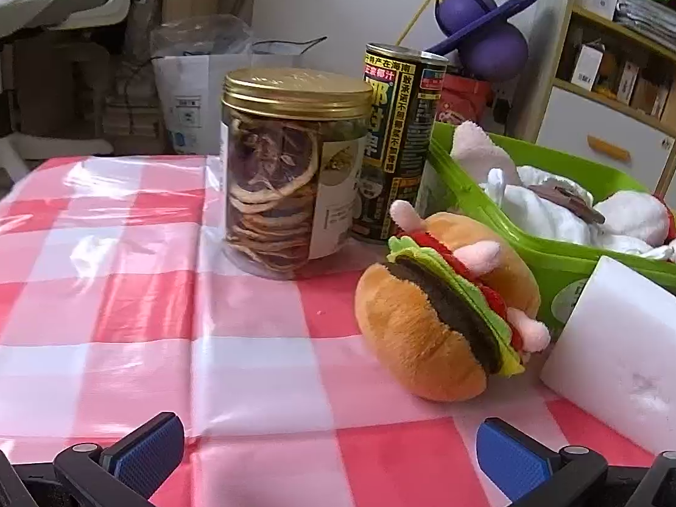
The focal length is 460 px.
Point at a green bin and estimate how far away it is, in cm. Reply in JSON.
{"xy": [563, 269], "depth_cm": 20.1}
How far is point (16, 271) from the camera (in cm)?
23.4
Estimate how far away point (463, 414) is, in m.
0.201
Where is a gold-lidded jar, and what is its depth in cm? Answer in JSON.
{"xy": [295, 128], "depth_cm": 21.0}
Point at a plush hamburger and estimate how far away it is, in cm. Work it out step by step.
Position in the image: (447, 310)
Endpoints: (380, 362), (504, 241)
Apparent size = sqrt((504 - 380)^2 + (362 - 241)^2) = 173 px
Real size ≈ 6.8 cm
Distance from the camera = focal length * real size / apparent size = 460 * 6.8 / 173 = 18.1 cm
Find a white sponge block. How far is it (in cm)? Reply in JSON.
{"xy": [644, 362], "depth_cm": 17.4}
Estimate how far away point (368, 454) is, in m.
0.178
